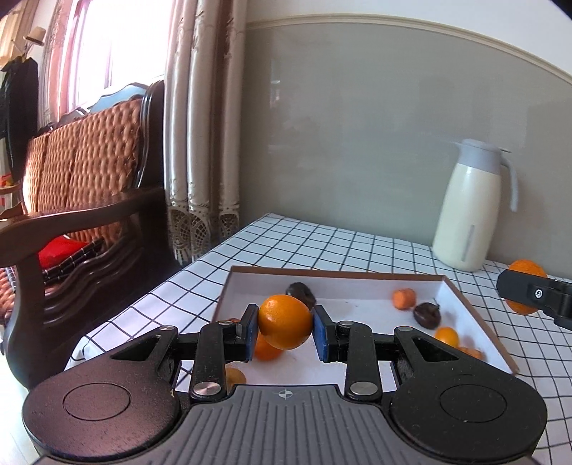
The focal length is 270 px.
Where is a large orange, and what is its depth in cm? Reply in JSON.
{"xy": [285, 320], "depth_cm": 13.0}
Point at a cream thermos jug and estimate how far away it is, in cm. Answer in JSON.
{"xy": [469, 210], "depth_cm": 43.5}
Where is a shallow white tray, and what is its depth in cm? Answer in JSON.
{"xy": [360, 297], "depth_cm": 37.9}
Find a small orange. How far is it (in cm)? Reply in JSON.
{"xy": [447, 334], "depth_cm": 26.8}
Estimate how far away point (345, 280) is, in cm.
37.1
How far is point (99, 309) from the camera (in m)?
0.557
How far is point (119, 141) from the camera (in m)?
0.666
